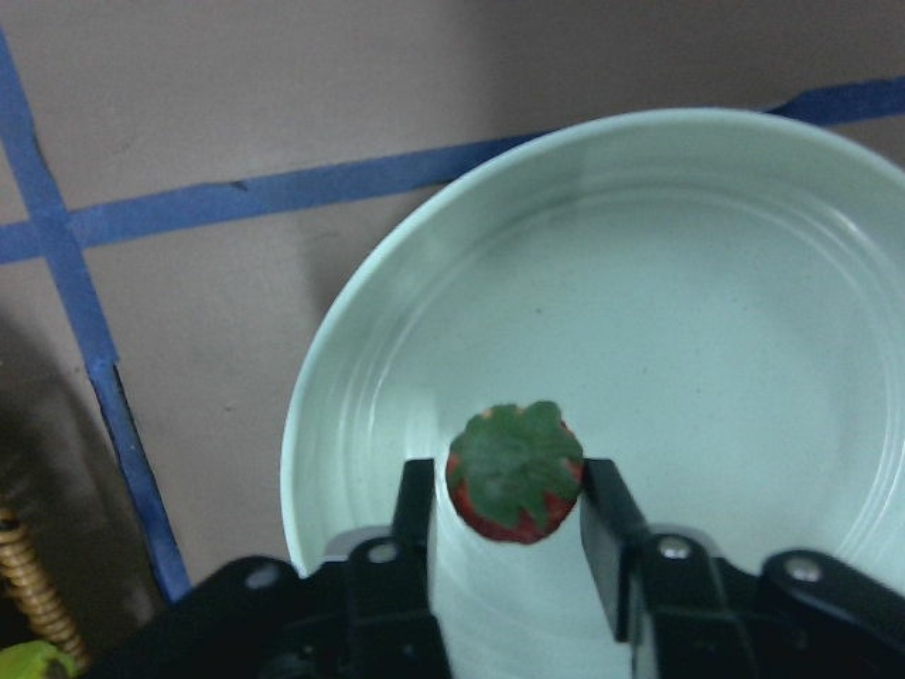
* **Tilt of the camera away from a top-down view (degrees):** 18
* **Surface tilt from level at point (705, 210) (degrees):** 25
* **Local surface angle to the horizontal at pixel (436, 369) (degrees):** 14
